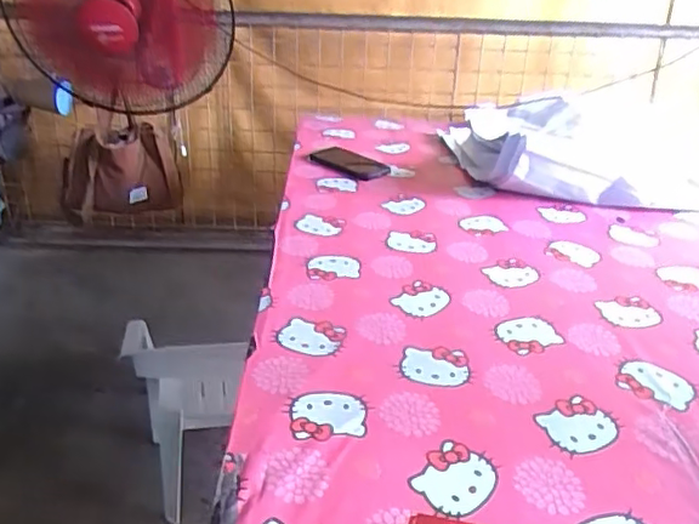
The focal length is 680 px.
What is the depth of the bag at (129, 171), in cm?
169.8
